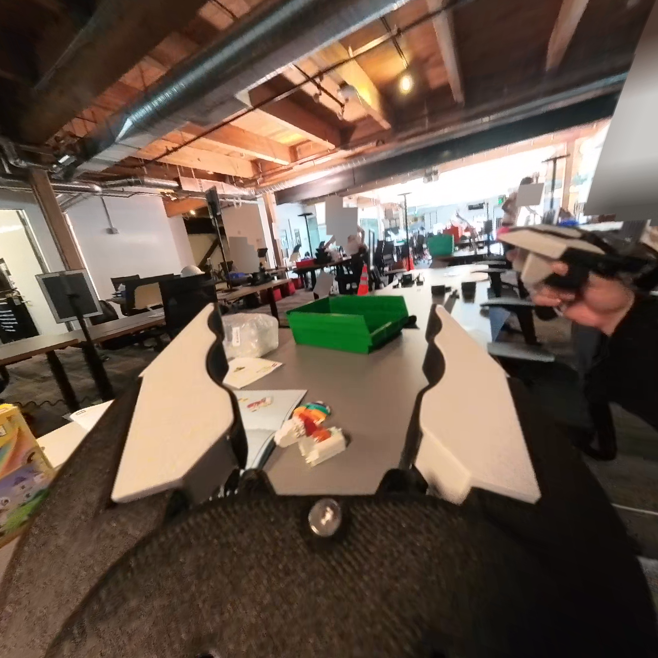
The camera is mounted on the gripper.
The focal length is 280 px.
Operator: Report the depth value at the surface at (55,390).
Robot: 2.95 meters
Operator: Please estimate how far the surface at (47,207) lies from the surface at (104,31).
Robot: 2.67 meters
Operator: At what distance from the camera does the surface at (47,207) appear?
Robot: 3.83 meters
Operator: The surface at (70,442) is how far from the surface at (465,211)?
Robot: 5.79 meters
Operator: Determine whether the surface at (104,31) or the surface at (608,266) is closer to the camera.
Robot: the surface at (608,266)
